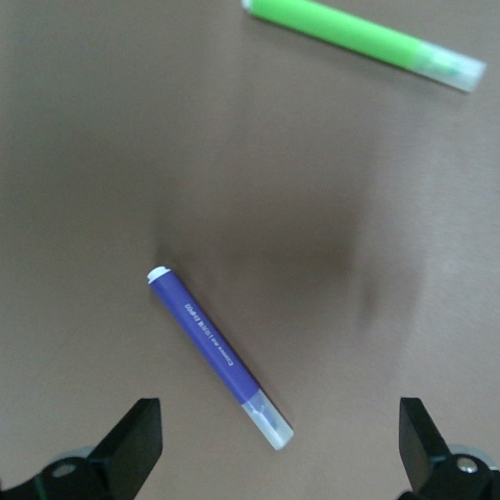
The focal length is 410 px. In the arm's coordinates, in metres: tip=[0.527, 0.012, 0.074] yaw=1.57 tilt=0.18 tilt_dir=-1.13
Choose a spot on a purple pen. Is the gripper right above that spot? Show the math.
Purple pen: at (172, 292)
Going straight down, the gripper lands at: (311, 334)
Gap right in the image ≈ -0.081 m
Gap up in the image ≈ 0.028 m
Image right, in the arm's axes = (cos(yaw), sin(yaw)) = (cos(1.57), sin(1.57)) = (0.001, 1.000)
Image up, in the arm's axes = (-sin(yaw), cos(yaw)) = (-1.000, 0.001)
Move = gap right × image right + gap up × image up = -0.081 × (0.001, 1.000) + 0.028 × (-1.000, 0.001) = (-0.028, -0.081) m
Goal = tip + move = (0.527, 0.012) + (-0.028, -0.081) = (0.499, -0.069) m
Length of the move = √((-0.028)² + (-0.081)²) = 0.086 m
Lined up (within 0.02 m)? 0.086 ≥ 0.02, so no
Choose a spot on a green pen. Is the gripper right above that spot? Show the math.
Green pen: at (316, 20)
Going straight down, the gripper lands at: (311, 334)
Gap right in the image ≈ 0.005 m
Gap up in the image ≈ 0.175 m
Image right, in the arm's axes = (cos(yaw), sin(yaw)) = (cos(1.57), sin(1.57)) = (0.001, 1.000)
Image up, in the arm's axes = (-sin(yaw), cos(yaw)) = (-1.000, 0.001)
Move = gap right × image right + gap up × image up = 0.005 × (0.001, 1.000) + 0.175 × (-1.000, 0.001) = (-0.175, 0.005) m
Goal = tip + move = (0.527, 0.012) + (-0.175, 0.005) = (0.352, 0.017) m
Length of the move = √((-0.175)² + 0.005²) = 0.175 m
Lined up (within 0.02 m)? 0.175 ≥ 0.02, so no
